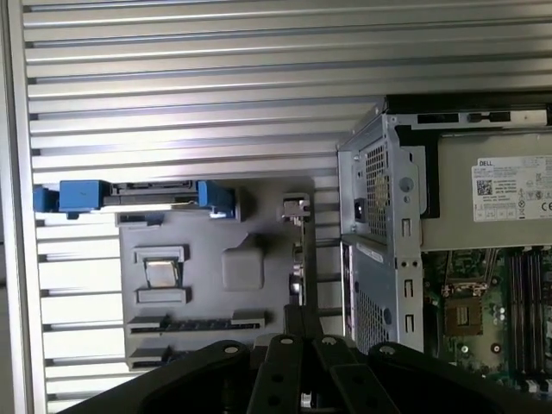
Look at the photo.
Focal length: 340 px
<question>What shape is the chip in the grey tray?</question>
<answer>The chip is roughly square.</answer>
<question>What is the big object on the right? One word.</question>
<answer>Computer</answer>
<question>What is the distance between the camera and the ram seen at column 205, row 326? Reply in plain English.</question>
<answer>About 36.0 cm from the camera.</answer>
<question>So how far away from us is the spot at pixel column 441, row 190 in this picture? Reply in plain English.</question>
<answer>That's 22.6 cm.</answer>
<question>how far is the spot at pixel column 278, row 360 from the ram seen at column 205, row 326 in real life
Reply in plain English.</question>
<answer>It's about 28.3 cm.</answer>
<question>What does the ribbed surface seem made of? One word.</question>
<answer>Metal</answer>
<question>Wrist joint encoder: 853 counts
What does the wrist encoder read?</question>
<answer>853 counts</answer>
